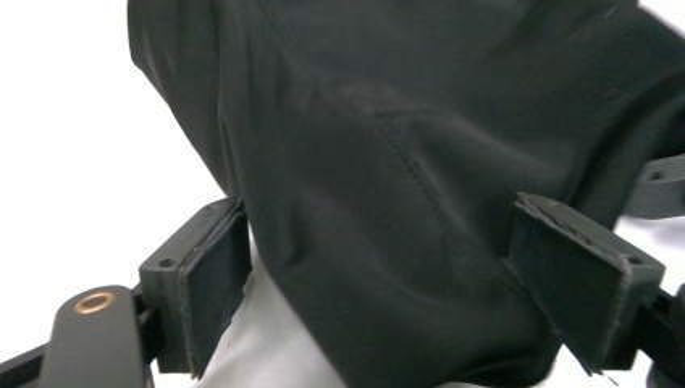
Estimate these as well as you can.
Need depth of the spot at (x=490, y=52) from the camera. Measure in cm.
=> 13.6 cm
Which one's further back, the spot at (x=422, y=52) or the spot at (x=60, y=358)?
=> the spot at (x=422, y=52)
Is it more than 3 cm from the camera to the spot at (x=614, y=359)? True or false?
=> true
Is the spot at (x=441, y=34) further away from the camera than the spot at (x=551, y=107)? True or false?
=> true
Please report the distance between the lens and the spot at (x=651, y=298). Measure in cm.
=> 6.0 cm
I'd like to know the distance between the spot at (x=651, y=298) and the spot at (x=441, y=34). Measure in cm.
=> 11.6 cm
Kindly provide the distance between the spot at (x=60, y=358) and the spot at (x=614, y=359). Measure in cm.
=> 9.1 cm
